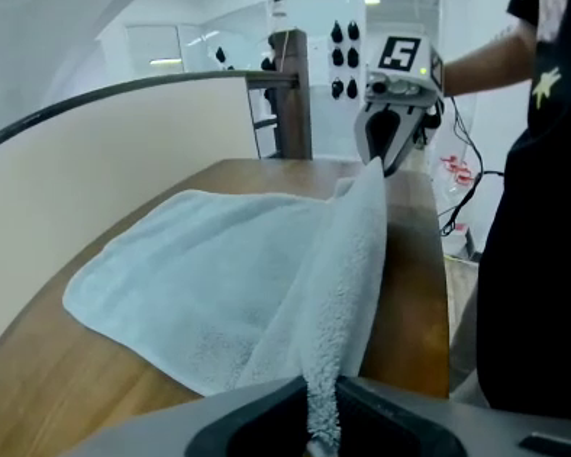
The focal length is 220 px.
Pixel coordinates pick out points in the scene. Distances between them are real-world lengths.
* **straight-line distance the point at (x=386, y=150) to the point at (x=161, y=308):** 32.6cm.
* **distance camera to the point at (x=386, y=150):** 27.0cm.
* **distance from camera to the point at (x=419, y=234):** 25.7cm.
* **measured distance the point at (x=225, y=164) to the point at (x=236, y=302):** 52.4cm.
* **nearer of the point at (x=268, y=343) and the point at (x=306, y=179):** The point at (x=268, y=343).
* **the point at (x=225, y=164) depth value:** 63.9cm.
